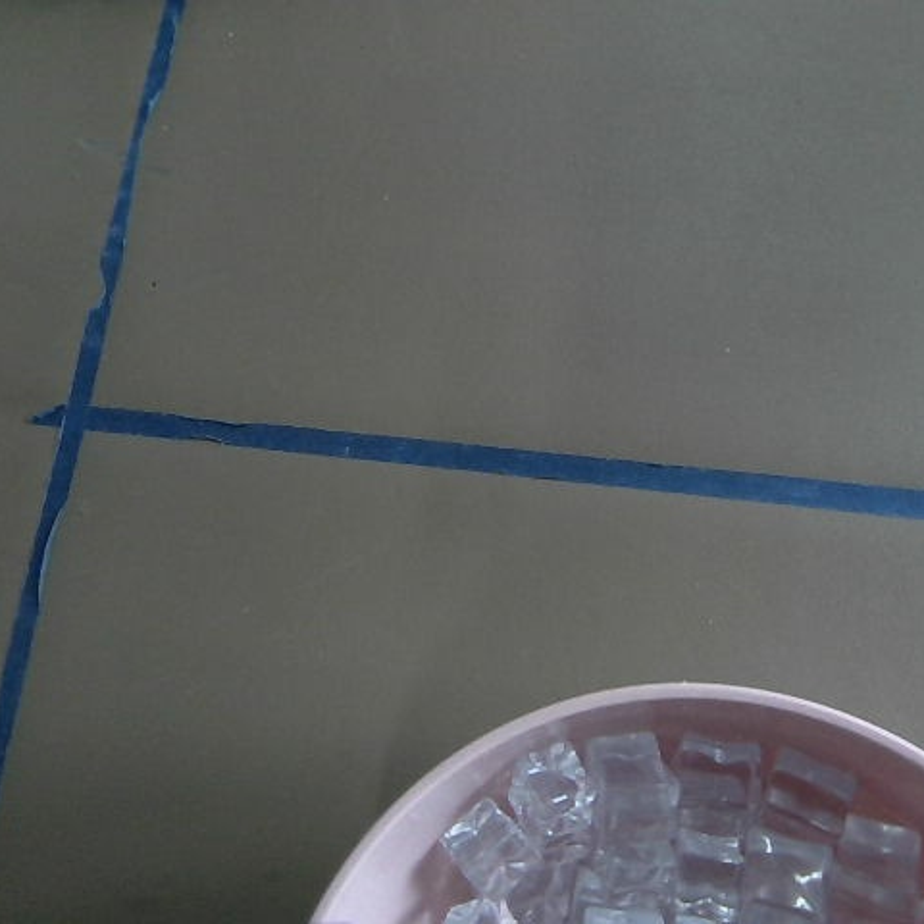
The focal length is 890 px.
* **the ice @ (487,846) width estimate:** 2.4 centimetres.
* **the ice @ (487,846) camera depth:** 25.3 centimetres.
